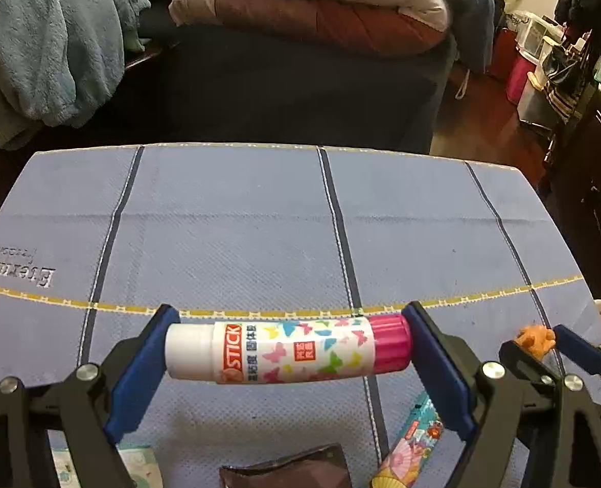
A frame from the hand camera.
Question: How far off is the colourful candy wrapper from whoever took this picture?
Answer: 12.6 centimeters.

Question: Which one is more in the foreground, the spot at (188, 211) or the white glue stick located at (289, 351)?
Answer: The white glue stick located at (289, 351).

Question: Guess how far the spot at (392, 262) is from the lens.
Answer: 21.3 centimeters.

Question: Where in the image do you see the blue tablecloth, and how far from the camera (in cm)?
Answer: (240, 230), 21.2 centimeters

